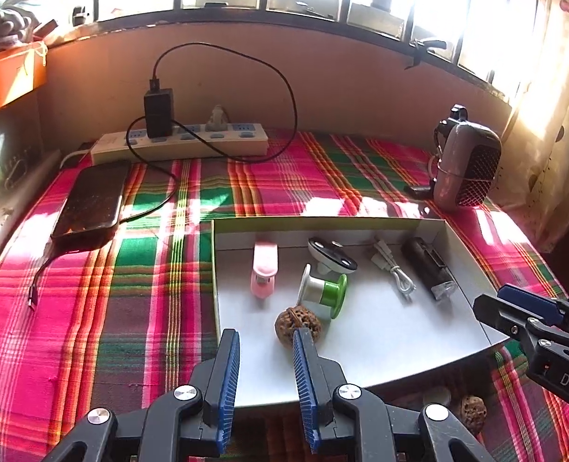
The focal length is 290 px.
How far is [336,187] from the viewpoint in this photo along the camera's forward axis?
36.7cm

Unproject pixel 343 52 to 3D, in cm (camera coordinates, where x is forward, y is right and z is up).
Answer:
(43.6, 10.8, 32.0)

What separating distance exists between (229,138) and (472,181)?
1.125ft

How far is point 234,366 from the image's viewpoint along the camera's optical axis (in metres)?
0.093

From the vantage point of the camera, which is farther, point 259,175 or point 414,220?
point 259,175

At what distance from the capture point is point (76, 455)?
0.041 meters

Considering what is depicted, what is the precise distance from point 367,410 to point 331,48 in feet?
1.714

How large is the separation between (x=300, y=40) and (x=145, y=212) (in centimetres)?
37.7

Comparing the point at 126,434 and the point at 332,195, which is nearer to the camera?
the point at 126,434

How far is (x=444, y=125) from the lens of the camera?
350 millimetres

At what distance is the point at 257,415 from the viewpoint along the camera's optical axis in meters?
0.133

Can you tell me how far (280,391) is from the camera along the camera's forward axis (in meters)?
0.158

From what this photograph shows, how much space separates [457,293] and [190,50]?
498 millimetres

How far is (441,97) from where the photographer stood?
51.5cm

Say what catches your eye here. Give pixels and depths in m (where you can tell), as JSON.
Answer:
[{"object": "smartphone", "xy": [92, 203], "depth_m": 0.258}, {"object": "white power strip", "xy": [181, 142], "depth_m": 0.364}, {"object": "spotted curtain", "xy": [565, 100]}, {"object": "black charger", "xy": [158, 112], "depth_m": 0.348}]

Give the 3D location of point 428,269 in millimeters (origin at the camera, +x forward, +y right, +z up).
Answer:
(241, 133, -32)

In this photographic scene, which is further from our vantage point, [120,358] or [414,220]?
[414,220]

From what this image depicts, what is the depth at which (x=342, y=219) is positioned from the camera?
0.820 ft
